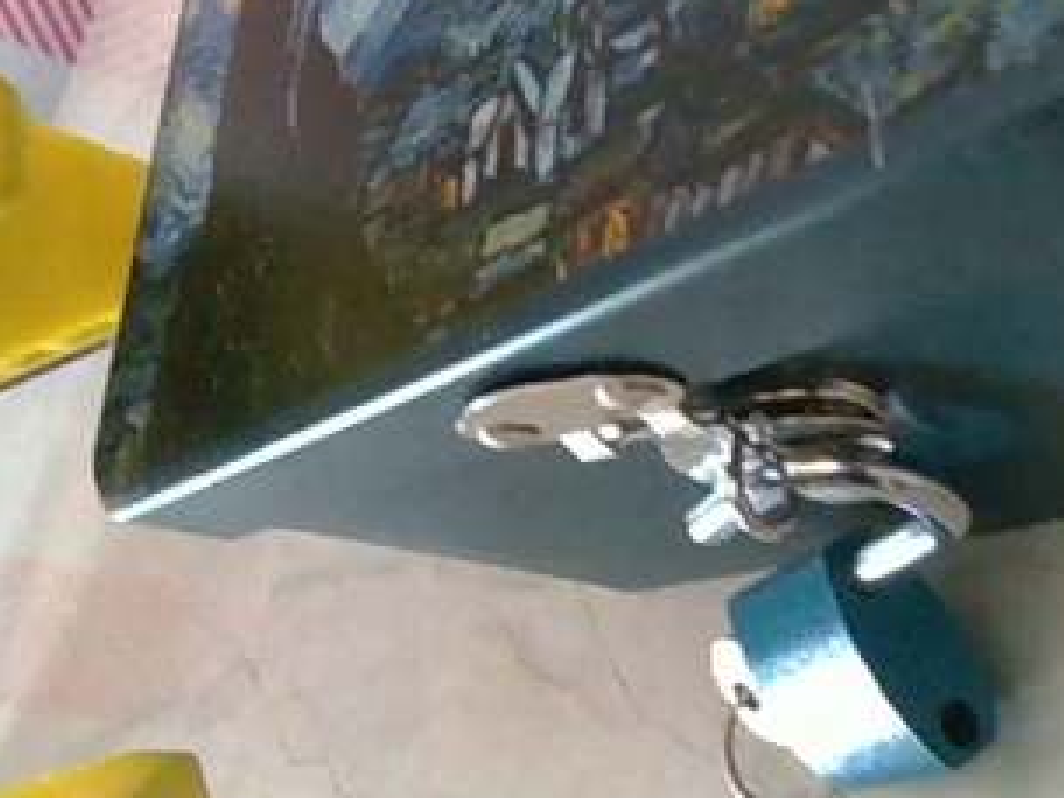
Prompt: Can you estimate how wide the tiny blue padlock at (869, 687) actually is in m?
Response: Around 0.023 m.

